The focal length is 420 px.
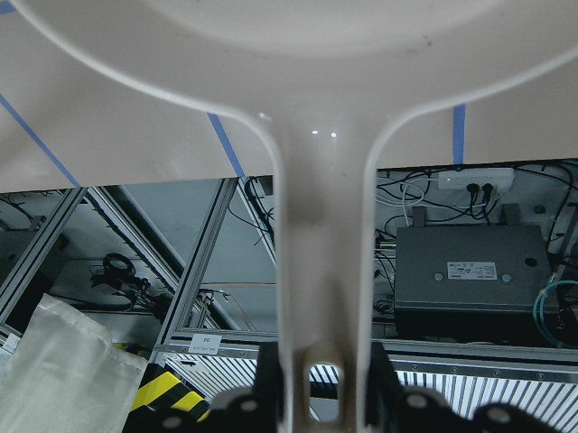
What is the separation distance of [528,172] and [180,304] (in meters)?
1.062

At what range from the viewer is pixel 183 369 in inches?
46.08

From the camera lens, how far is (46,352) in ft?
4.766

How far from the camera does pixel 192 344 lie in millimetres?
1090

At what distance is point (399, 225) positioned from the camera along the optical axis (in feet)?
4.918

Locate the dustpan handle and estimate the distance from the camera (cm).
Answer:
[316, 271], 14.2 cm

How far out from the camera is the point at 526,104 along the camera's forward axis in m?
0.358

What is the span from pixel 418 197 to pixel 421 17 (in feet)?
4.169

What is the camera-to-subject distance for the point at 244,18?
0.548ft

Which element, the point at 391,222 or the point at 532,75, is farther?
the point at 391,222

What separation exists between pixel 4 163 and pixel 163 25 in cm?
51.5

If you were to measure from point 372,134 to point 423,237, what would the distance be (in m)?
1.298

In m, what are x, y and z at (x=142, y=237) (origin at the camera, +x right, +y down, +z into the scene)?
(-0.761, 0.102, 2.157)

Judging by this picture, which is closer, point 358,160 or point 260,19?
point 358,160

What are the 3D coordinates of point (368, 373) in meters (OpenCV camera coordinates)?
(0.026, 0.052, 0.139)

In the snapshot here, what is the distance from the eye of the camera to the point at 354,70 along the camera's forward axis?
163 millimetres

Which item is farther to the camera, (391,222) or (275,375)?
(391,222)

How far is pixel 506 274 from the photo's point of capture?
1.211 m
